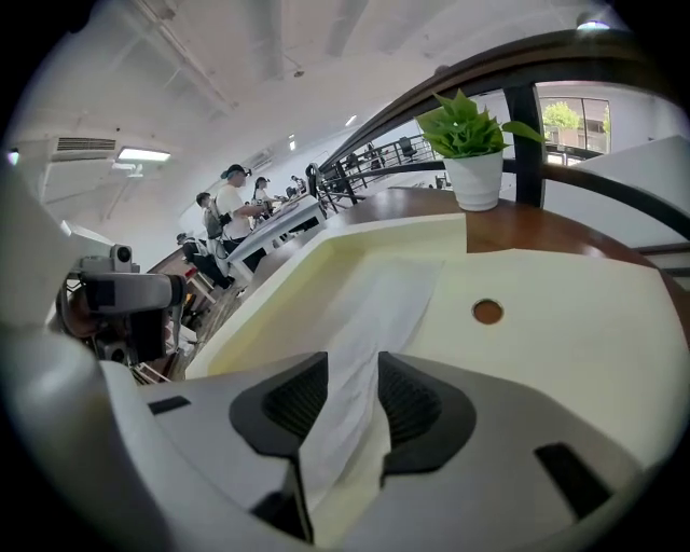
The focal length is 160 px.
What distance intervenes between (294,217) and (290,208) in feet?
1.53

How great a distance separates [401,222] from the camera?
19.0 centimetres

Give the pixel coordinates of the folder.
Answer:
[562,346]

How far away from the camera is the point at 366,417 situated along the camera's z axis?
96mm

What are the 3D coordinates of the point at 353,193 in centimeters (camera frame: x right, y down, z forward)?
(3.3, -73.6, 141.3)

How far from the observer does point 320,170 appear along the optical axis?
1942mm

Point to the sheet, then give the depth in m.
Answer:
[378, 313], 0.171 m

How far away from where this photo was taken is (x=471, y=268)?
0.519ft

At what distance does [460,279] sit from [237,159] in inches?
178.67

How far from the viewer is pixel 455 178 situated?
8.93 inches

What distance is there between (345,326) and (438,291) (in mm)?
107

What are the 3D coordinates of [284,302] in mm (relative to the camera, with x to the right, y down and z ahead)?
(-82, 37, 194)

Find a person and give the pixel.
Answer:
[231, 201]

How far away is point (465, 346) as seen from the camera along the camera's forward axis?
10.7cm

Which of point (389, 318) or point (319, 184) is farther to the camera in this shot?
point (319, 184)

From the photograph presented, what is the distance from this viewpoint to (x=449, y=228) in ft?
0.54

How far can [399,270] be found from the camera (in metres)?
0.21

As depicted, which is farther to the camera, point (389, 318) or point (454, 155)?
point (454, 155)

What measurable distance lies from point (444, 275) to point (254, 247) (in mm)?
1181
